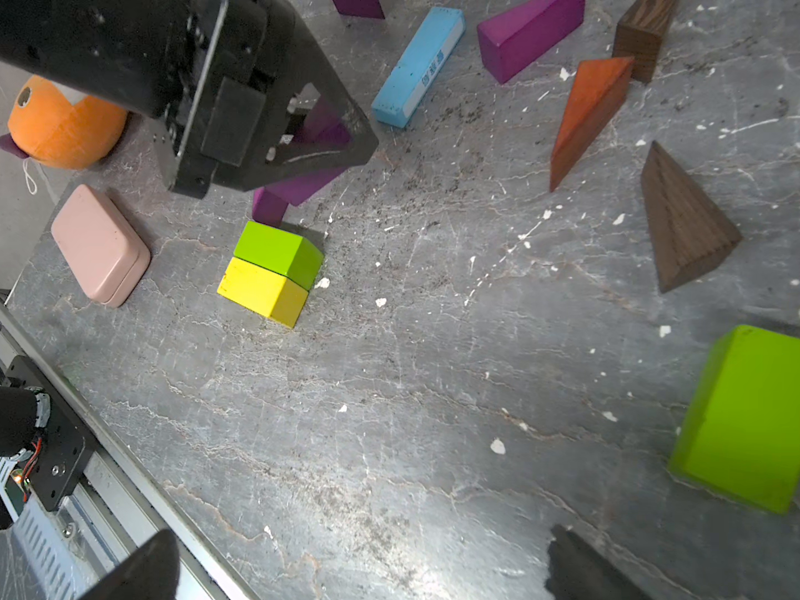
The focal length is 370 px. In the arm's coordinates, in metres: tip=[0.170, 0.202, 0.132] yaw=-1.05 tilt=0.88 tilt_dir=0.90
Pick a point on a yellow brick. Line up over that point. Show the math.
Yellow brick: at (251, 285)
Going straight down, the gripper lands at: (468, 508)
Offset right in the image: about -0.138 m
Offset up in the image: about 0.136 m
Image right, in the arm's axes = (cos(yaw), sin(yaw)) = (cos(-1.05), sin(-1.05)) = (0.498, -0.867)
Image up, in the arm's axes = (-sin(yaw), cos(yaw)) = (0.867, 0.498)
Move = offset right * image right + offset up * image up = -0.138 * (0.498, -0.867) + 0.136 * (0.867, 0.498) = (0.049, 0.187) m
Target = tip + move = (0.170, 0.202) + (0.049, 0.187) = (0.219, 0.389) m
Distance to move = sqrt(0.049^2 + 0.187^2) = 0.193 m
Lined up before the move (within 0.02 m)? 0.193 >= 0.02, so no
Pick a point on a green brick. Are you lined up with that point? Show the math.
Green brick: at (754, 410)
Going straight down, the gripper lands at: (468, 508)
Offset right in the image: about 0.116 m
Offset up in the image: about 0.038 m
Image right, in the arm's axes = (cos(yaw), sin(yaw)) = (cos(-1.05), sin(-1.05)) = (0.498, -0.867)
Image up, in the arm's axes = (-sin(yaw), cos(yaw)) = (0.867, 0.498)
Move = offset right * image right + offset up * image up = 0.116 * (0.498, -0.867) + 0.038 * (0.867, 0.498) = (0.091, -0.082) m
Target = tip + move = (0.170, 0.202) + (0.091, -0.082) = (0.261, 0.120) m
Distance to move = sqrt(0.091^2 + (-0.082)^2) = 0.122 m
Lined up (within 0.02 m)? 0.122 >= 0.02, so no
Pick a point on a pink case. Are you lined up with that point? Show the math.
Pink case: at (103, 248)
Going straight down, the gripper lands at: (468, 508)
Offset right in the image: about -0.337 m
Offset up in the image: about 0.213 m
Image right, in the arm's axes = (cos(yaw), sin(yaw)) = (cos(-1.05), sin(-1.05)) = (0.498, -0.867)
Image up, in the arm's axes = (-sin(yaw), cos(yaw)) = (0.867, 0.498)
Move = offset right * image right + offset up * image up = -0.337 * (0.498, -0.867) + 0.213 * (0.867, 0.498) = (0.017, 0.398) m
Target = tip + move = (0.170, 0.202) + (0.017, 0.398) = (0.187, 0.600) m
Distance to move = sqrt(0.017^2 + 0.398^2) = 0.398 m
Lined up (within 0.02 m)? 0.398 >= 0.02, so no
